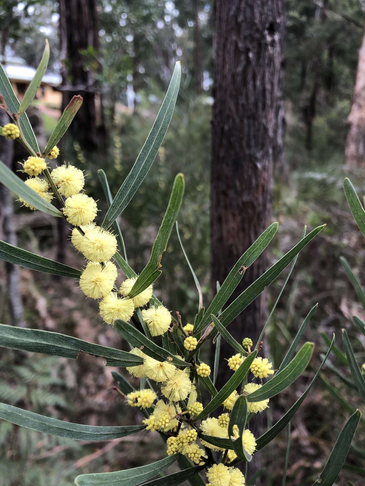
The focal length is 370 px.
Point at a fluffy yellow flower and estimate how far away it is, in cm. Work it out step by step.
Position in the image: (98, 279)
Opposite edges: (84, 293), (113, 264)
Size in pixels = sqrt((113 - 84)^2 + (293 - 264)^2) = 41 px
Actual size: about 1.2 cm
Depth = focal length * actual size / size in pixels = 370 * 1.2 / 41 = 10.8 cm
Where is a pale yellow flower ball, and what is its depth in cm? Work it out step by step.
Position in the image: (98, 245)
Opposite edges: (80, 250), (116, 240)
Size in pixels = sqrt((116 - 80)^2 + (250 - 240)^2) = 37 px
Actual size: about 1.0 cm
Depth = focal length * actual size / size in pixels = 370 * 1.0 / 37 = 10.0 cm
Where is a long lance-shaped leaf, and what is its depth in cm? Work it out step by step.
Position in the image: (145, 151)
Opposite edges: (107, 227), (179, 63)
Size in pixels = sqrt((179 - 107)^2 + (227 - 63)^2) = 179 px
Actual size: about 5.1 cm
Depth = focal length * actual size / size in pixels = 370 * 5.1 / 179 = 10.5 cm
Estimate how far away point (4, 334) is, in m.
0.08
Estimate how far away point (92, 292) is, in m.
0.10
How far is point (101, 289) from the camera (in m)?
0.10
